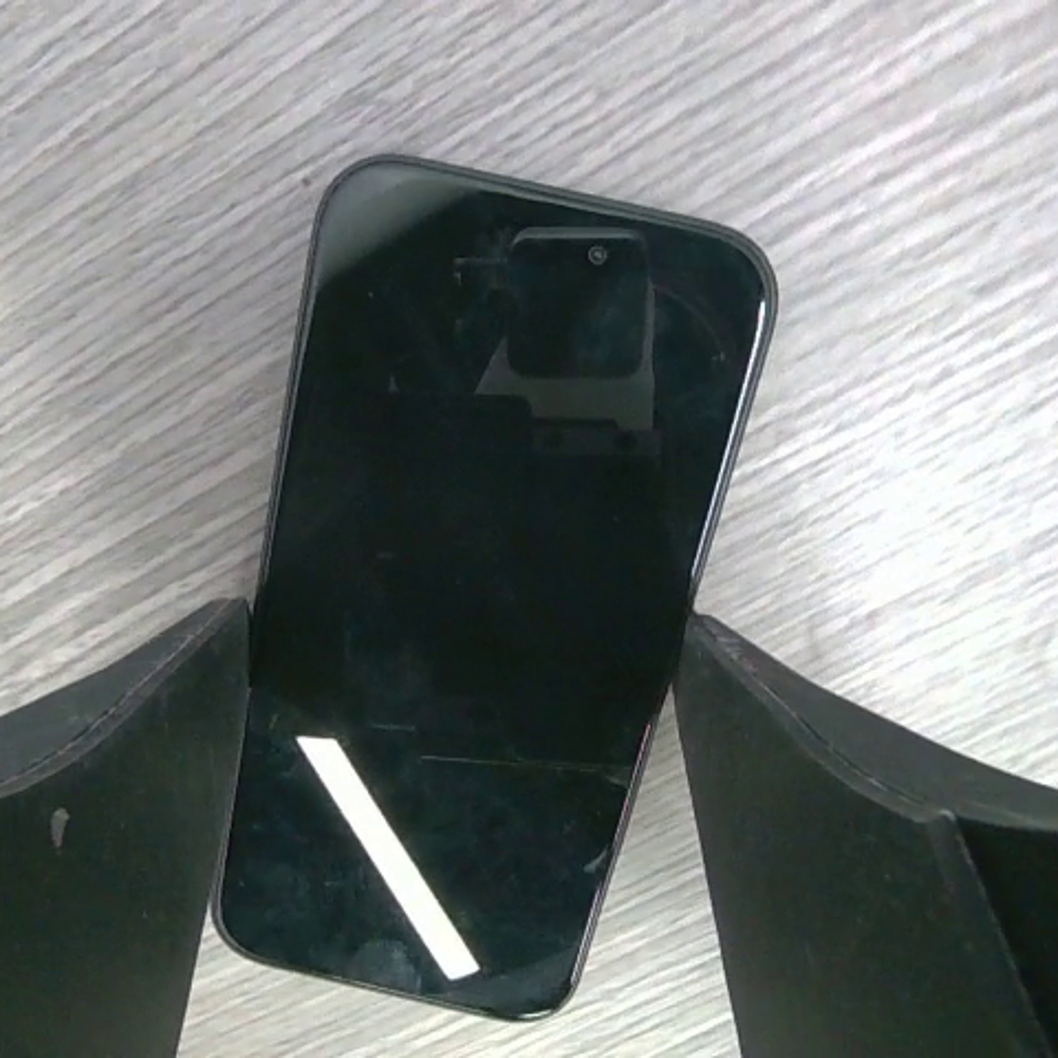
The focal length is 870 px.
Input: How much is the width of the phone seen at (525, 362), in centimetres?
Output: 6.9 centimetres
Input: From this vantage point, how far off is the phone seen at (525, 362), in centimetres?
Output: 12.9 centimetres
